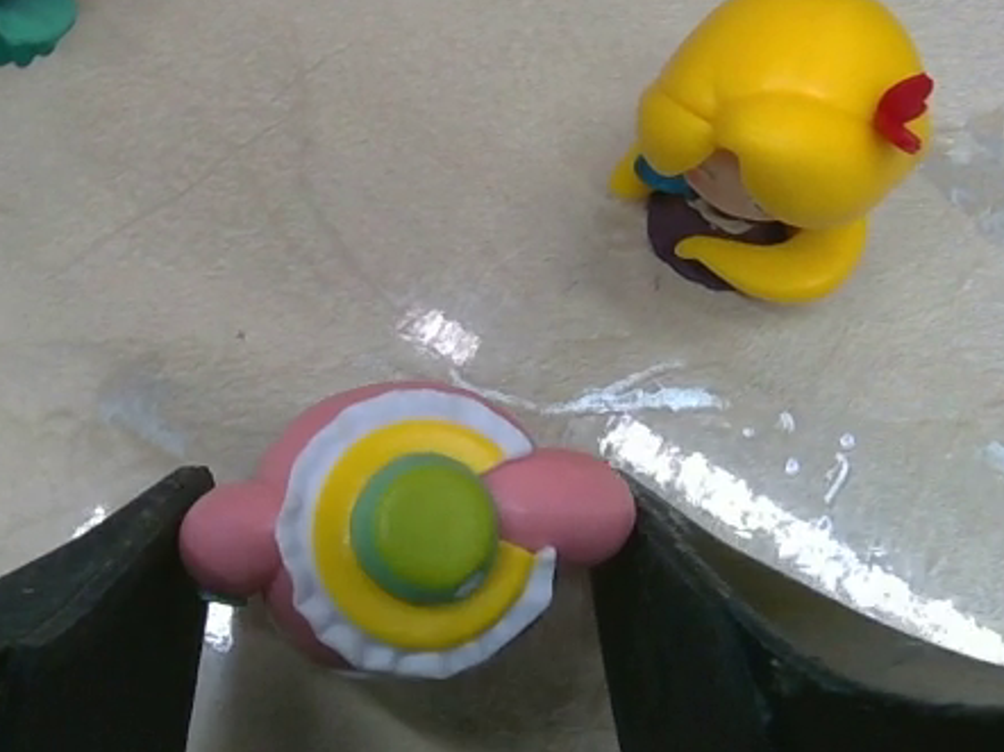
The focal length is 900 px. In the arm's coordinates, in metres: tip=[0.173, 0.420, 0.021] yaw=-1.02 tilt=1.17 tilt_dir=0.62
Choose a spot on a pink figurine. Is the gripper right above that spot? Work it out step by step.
Pink figurine: pixel (400, 530)
Going straight down, the gripper lands at: (402, 491)
Offset right in the image ≈ 0.009 m
Offset up in the image ≈ -0.012 m
Image right, in the arm's axes = (cos(yaw), sin(yaw)) = (cos(-1.02), sin(-1.02)) = (0.523, -0.852)
Image up, in the arm's axes = (-sin(yaw), cos(yaw)) = (0.852, 0.523)
Move = offset right · image right + offset up · image up = 0.009 · (0.523, -0.852) + (-0.012) · (0.852, 0.523) = (-0.006, -0.014) m
New position = tip + move = (0.173, 0.420) + (-0.006, -0.014) = (0.167, 0.406) m
Length of the move = √((-0.006)² + (-0.014)²) = 0.015 m
Lined up (within 0.02 m)? 0.015 < 0.02, so yes
